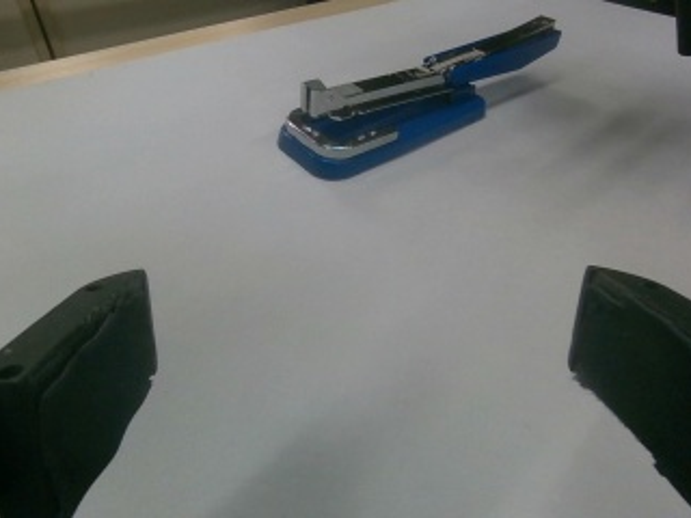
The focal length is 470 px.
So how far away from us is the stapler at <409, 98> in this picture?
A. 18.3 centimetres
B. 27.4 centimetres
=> B.
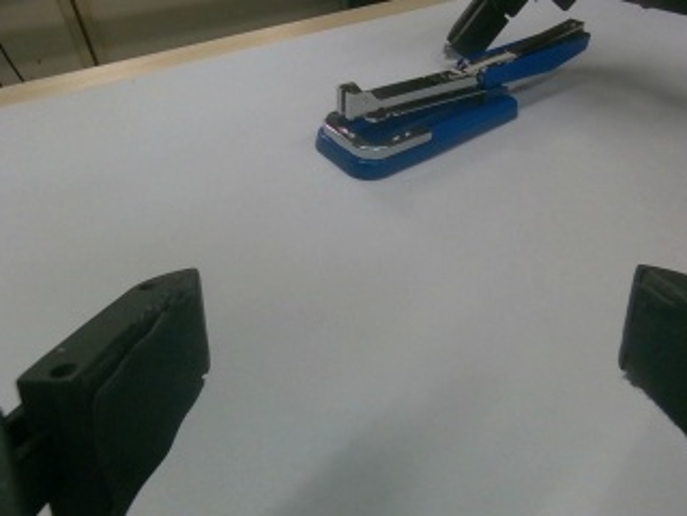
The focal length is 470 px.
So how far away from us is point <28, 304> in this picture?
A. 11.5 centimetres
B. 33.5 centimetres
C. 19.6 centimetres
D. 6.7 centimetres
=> C.
